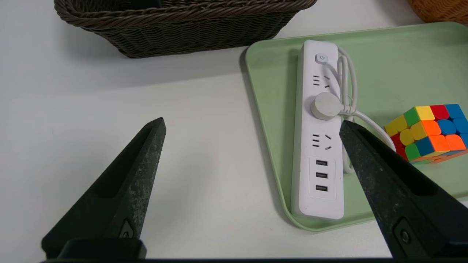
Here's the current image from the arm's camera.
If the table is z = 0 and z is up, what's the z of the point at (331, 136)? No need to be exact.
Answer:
3 cm
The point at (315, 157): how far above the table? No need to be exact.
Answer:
3 cm
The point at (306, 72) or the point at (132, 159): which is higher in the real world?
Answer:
the point at (132, 159)
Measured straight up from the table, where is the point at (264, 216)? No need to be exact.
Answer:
0 cm
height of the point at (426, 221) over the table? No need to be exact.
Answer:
21 cm
